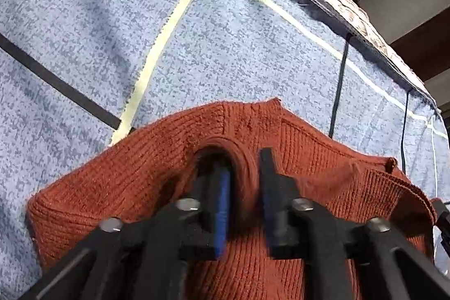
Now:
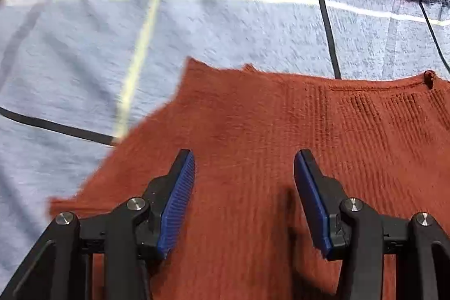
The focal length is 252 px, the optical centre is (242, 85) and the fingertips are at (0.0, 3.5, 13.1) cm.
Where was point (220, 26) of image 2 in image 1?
[257, 38]
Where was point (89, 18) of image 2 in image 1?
out of view
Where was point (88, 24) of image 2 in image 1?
out of view
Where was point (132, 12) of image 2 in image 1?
out of view
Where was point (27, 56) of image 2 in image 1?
out of view
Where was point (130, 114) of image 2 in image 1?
[145, 99]
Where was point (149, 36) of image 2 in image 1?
[186, 9]
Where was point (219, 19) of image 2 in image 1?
[258, 29]
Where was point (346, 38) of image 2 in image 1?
[348, 102]
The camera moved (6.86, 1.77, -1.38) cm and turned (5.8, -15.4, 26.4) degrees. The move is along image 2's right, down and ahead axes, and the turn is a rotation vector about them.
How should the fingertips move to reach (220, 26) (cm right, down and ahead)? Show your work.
In image 1: (257, 38)
Lens distortion: small
Without the rotation = (257, 38) rotated by (-5.8, 15.4, -26.4) degrees = (307, 44)
Parallax in x = 307 - 220 = 87 px
Pixels from centre = 307 - 242 = 65 px
Depth = (focal length × move right - pixels from centre × move ahead) / parallax = (252 × 6.86 - 65 × (-1.38)) / 87 = (1728.72 - (-89.7)) / 87 = 1818.42 / 87 = 20.9 cm
Right of the camera = (x - centre x) × depth / focal length = (220 - 242) × 20.9 / 252 = -1.8 cm
Down from the camera = (y - centre y) × depth / focal length = (26 - 85) × 20.9 / 252 = -4.9 cm
From the fingertips = (right, down, depth) - fingertips = (-1.8, -4.9, 20.9) - (0.0, 3.5, 13.1) = (-1.8, -8.4, 7.8) cm
Is that point where the fingertips would close? no
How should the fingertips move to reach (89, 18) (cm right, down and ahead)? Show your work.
In image 1: out of view, so can't triangulate
Depth by eye ≈ 20.4 cm
Right of the camera ≈ -14.7 cm
Down from the camera ≈ -6.5 cm
From the fingertips = (right, down, depth) - fingertips = (-14.7, -6.5, 20.4) - (0.0, 3.5, 13.1) = (-14.7, -10.0, 7.3) cm
Is that point where the fingertips would close? no
